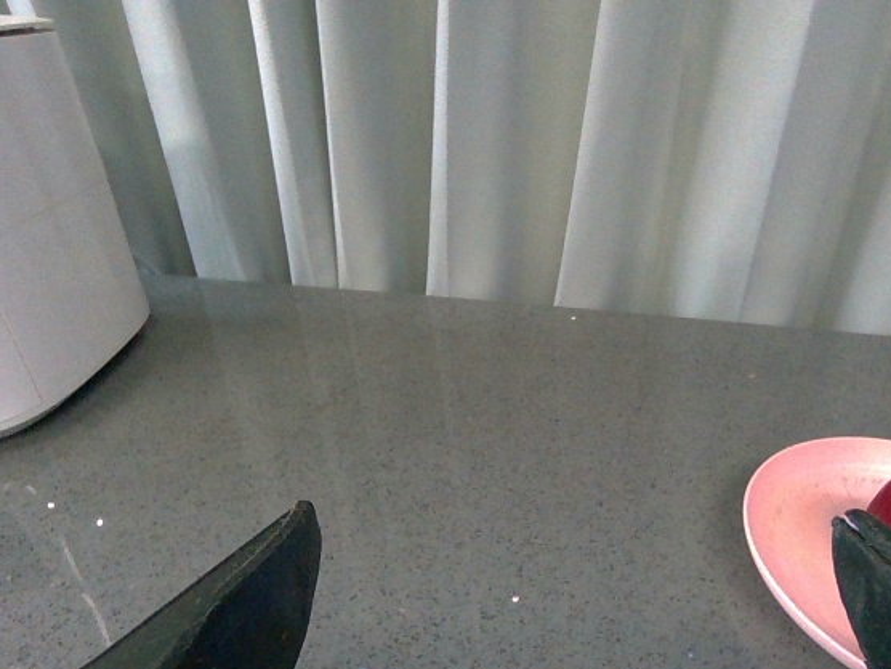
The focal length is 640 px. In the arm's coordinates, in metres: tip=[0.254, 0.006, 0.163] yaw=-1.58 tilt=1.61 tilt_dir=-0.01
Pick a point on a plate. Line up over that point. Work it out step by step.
Plate: at (810, 482)
Spot straight below the gripper: below the picture
Offset right in the picture ≈ 0.214 m
Offset up in the picture ≈ 0.299 m
Picture right, in the arm's axes = (cos(yaw), sin(yaw)) = (cos(-1.58), sin(-1.58)) = (-0.009, -1.000)
Picture up, in the arm's axes = (-sin(yaw), cos(yaw)) = (1.000, -0.009)
Move = offset right * picture right + offset up * picture up = 0.214 * (-0.009, -1.000) + 0.299 * (1.000, -0.009) = (0.297, -0.217) m
New position = tip + move = (0.254, 0.006) + (0.297, -0.217) = (0.551, -0.211) m
Distance to move = sqrt(0.297^2 + (-0.217)^2) = 0.368 m
Already lined up (within 0.02 m)? 0.368 >= 0.02, so no
